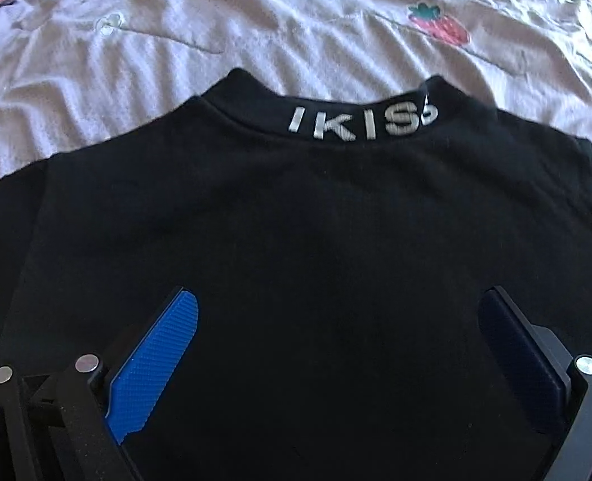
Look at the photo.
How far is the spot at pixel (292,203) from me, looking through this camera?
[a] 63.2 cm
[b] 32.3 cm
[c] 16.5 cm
c
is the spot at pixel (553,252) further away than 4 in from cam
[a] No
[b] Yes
b
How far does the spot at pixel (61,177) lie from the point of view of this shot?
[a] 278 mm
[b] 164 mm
b
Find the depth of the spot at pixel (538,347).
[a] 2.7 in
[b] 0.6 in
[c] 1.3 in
a
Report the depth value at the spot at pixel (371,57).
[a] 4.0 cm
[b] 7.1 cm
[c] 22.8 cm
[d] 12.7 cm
c
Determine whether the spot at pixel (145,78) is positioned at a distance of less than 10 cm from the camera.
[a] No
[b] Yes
a
